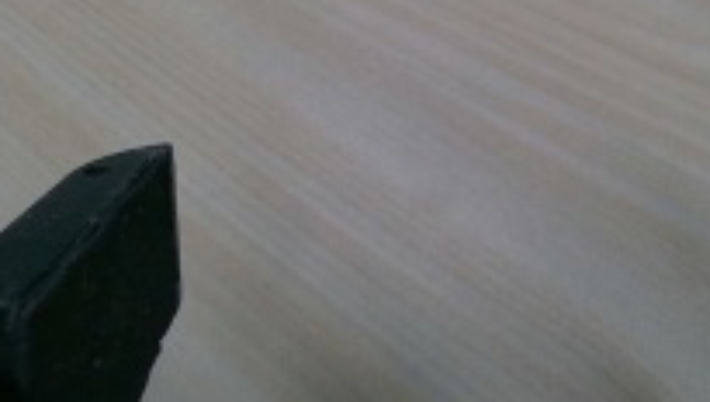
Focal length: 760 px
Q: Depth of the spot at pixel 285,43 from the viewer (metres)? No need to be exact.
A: Around 0.16 metres.
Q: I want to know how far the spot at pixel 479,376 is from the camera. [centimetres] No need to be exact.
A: Around 13 centimetres.
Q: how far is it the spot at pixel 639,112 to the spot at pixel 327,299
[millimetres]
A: Around 72 millimetres.
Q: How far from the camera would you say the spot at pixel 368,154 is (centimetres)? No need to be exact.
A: Around 15 centimetres.
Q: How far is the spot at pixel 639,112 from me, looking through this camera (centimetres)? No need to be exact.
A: Around 15 centimetres.
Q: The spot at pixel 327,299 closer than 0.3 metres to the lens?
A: Yes.
